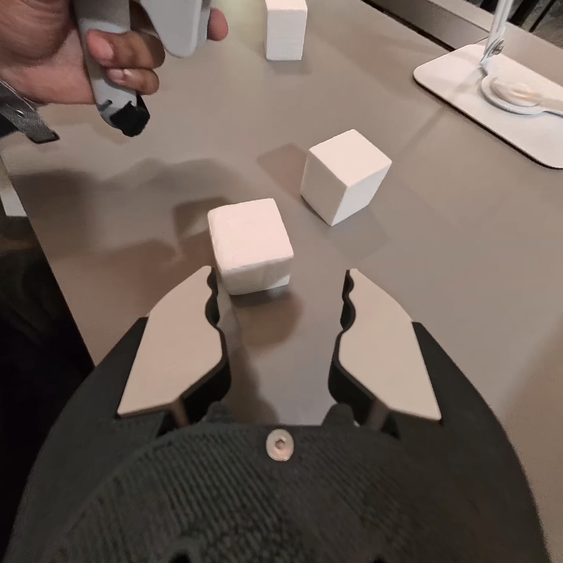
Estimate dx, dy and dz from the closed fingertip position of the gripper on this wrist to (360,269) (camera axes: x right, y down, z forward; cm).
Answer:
(6.9, -0.4, 5.8)

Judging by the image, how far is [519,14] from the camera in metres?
1.232

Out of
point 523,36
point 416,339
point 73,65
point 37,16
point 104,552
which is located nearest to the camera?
point 104,552

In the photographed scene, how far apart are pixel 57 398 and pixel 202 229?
0.190 m

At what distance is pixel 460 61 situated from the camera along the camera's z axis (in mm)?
342

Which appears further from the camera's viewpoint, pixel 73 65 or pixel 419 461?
pixel 73 65

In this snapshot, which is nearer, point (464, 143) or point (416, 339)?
point (416, 339)

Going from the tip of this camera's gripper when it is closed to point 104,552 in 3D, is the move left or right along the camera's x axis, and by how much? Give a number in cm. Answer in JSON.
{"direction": "left", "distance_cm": 2.8}

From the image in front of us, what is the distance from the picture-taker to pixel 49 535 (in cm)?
4.1

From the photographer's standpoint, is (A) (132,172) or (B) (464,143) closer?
(A) (132,172)

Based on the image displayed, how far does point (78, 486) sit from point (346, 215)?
0.727 feet

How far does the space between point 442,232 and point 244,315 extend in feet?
0.652

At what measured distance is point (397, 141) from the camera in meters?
0.271

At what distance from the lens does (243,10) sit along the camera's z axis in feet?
1.232

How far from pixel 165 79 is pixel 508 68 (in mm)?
476

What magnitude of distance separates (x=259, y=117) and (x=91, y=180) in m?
0.189

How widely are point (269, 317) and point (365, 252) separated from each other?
0.103m

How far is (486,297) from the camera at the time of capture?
0.652ft

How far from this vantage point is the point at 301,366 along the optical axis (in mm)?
169

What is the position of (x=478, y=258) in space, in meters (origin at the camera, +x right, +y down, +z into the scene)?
(0.178, -0.021, 0.213)

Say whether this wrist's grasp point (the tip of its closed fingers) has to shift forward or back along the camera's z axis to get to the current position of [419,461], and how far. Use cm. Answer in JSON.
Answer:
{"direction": "back", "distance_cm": 9.7}

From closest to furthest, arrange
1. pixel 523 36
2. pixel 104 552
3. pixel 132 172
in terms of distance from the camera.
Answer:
pixel 104 552
pixel 132 172
pixel 523 36

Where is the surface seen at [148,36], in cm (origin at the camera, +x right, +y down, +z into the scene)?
(-9.6, -17.7, 17.0)

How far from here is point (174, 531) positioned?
0.129 ft

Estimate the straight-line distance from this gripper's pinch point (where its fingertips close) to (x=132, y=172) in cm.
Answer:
19.8

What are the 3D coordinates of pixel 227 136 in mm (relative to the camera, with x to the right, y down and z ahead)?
(-59, -160, 261)

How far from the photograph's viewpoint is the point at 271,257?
0.487 ft
